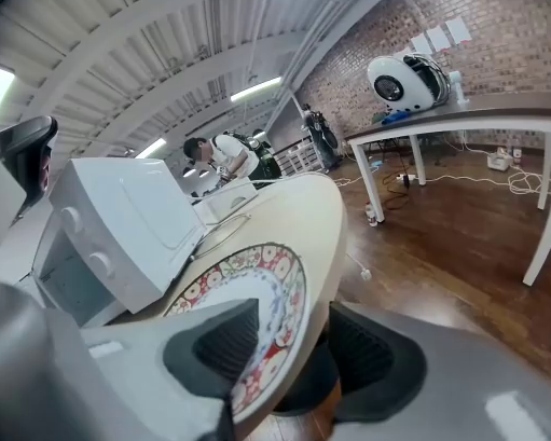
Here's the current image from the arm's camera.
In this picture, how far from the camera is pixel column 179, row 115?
Pixel column 179, row 115 is at a depth of 3.24 m.
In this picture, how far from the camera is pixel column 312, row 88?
Pixel column 312, row 88 is at a depth of 3.30 m.
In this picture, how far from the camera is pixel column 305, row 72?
Pixel column 305, row 72 is at a depth of 3.06 m.
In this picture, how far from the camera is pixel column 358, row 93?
Pixel column 358, row 93 is at a depth of 2.32 m.
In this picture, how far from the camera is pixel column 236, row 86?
Pixel column 236, row 86 is at a depth of 3.34 m.
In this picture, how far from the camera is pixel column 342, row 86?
Pixel column 342, row 86 is at a depth of 2.54 m.
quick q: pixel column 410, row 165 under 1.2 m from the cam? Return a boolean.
false
